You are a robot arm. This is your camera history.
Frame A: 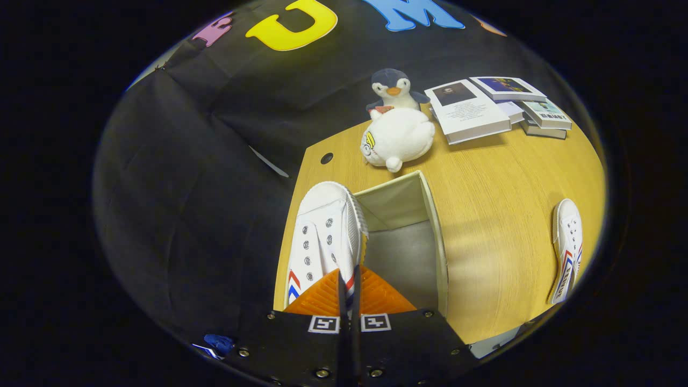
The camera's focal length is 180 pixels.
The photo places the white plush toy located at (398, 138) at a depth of 35.9 cm.
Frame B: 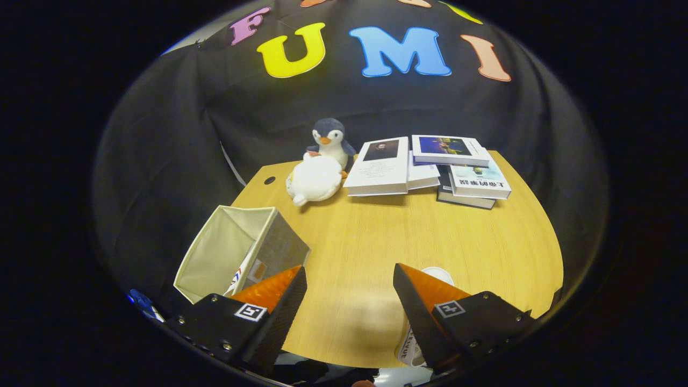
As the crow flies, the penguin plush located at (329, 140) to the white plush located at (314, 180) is 15.6 cm.
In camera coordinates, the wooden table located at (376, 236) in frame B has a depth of 39.8 cm.
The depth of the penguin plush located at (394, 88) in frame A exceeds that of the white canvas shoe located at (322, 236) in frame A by 19.7 cm.
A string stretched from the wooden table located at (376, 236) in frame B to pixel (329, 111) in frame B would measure 60.1 cm.
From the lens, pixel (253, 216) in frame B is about 31.5 cm away.
